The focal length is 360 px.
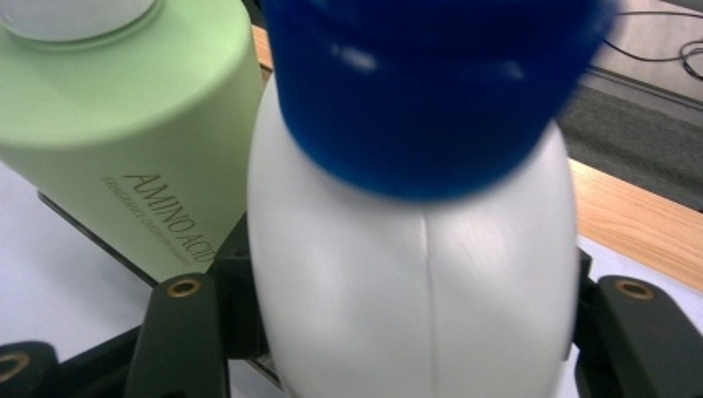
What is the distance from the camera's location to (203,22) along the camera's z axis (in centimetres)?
9.9

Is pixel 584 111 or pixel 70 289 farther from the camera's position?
pixel 584 111

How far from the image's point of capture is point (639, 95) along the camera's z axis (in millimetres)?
1299

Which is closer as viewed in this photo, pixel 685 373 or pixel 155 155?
pixel 685 373

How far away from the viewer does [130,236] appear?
115mm

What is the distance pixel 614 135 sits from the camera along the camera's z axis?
119.6 centimetres

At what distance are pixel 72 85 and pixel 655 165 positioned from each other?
1.479 meters

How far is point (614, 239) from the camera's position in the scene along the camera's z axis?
296 millimetres

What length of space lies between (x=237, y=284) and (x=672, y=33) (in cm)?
209.3

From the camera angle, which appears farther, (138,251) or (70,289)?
(70,289)

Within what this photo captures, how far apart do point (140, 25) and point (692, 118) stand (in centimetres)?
170.7

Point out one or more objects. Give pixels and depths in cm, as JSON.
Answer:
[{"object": "green bottle", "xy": [125, 140], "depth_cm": 8.3}]

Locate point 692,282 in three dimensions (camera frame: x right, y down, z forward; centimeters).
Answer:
(26.3, 6.5, 27.7)

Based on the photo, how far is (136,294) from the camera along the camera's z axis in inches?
9.64

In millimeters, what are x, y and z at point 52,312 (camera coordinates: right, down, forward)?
(-198, 76, 237)

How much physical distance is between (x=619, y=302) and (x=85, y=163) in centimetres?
11.7

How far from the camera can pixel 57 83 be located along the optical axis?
0.272ft

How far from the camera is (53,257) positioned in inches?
10.14
